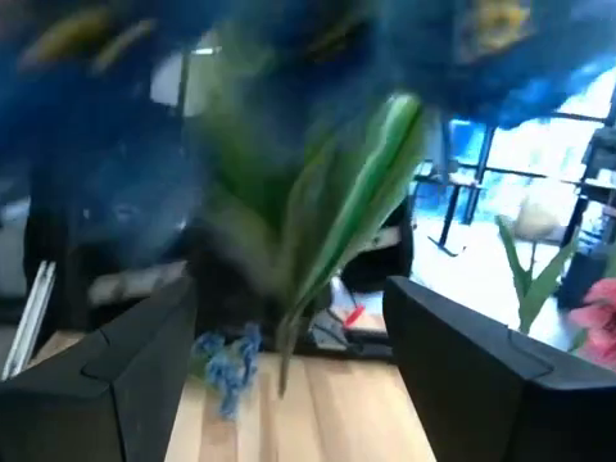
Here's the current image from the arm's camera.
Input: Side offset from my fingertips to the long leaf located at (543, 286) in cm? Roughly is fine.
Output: Measured left/right from the fingertips, the long leaf located at (543, 286) sits 22 cm right.
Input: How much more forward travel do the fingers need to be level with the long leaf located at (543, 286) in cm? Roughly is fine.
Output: The approach depth from the fingertips to the long leaf located at (543, 286) is about 21 cm.
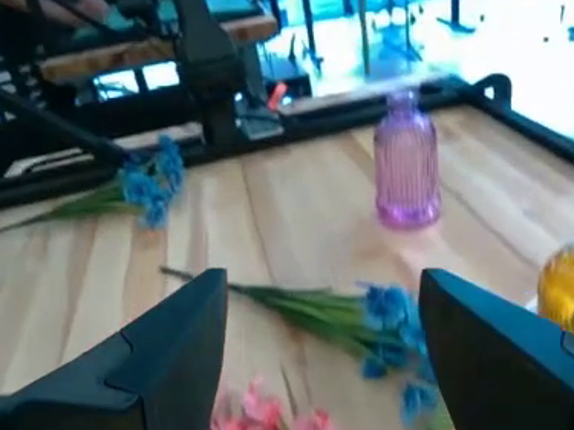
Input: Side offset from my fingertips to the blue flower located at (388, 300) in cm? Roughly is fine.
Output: Measured left/right from the fingertips, the blue flower located at (388, 300) sits 6 cm right.
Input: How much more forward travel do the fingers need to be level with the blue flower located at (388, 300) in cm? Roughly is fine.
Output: The approach depth from the fingertips to the blue flower located at (388, 300) is about 21 cm.
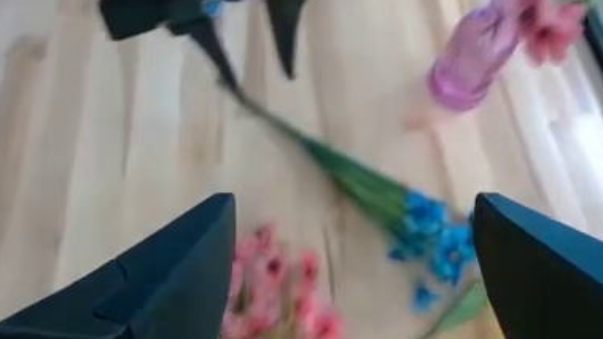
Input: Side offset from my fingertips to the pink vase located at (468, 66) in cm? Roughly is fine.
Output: Measured left/right from the fingertips, the pink vase located at (468, 66) sits 14 cm right.
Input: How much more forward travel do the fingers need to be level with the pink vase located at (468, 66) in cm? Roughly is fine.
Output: The approach depth from the fingertips to the pink vase located at (468, 66) is about 41 cm.
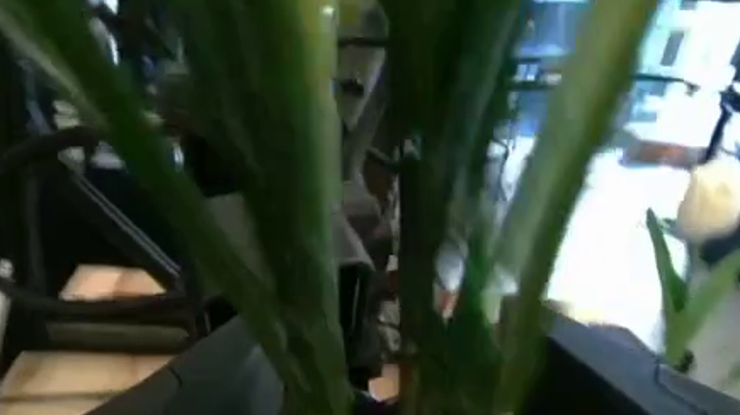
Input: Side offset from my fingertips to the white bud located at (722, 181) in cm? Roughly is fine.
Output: Measured left/right from the fingertips, the white bud located at (722, 181) sits 18 cm right.
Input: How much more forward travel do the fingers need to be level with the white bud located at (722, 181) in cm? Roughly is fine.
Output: The approach depth from the fingertips to the white bud located at (722, 181) is about 18 cm.
